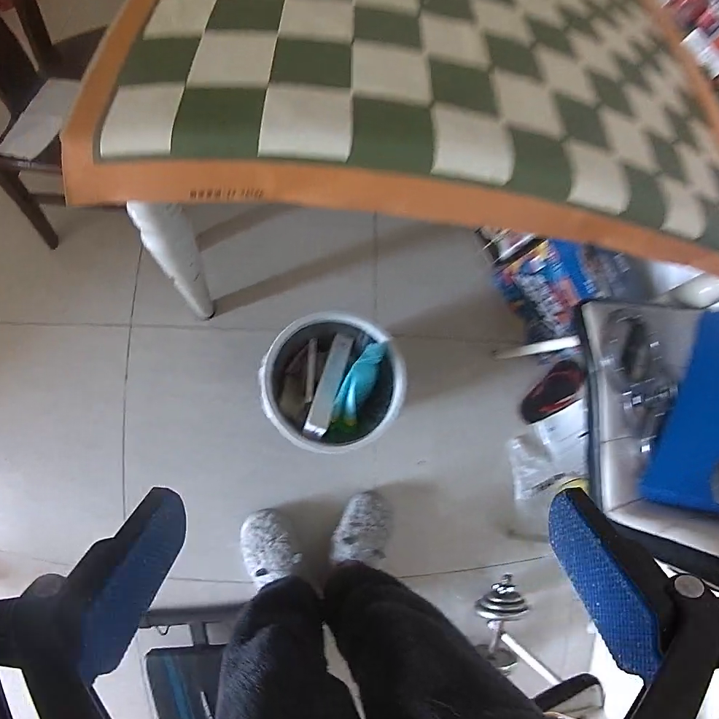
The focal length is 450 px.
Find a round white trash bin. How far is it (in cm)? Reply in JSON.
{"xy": [279, 410], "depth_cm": 76.9}
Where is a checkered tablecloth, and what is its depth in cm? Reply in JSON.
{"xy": [362, 41], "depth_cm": 36.4}
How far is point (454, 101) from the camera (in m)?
0.370
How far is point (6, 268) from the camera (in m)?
0.897
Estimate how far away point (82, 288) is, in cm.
94.4
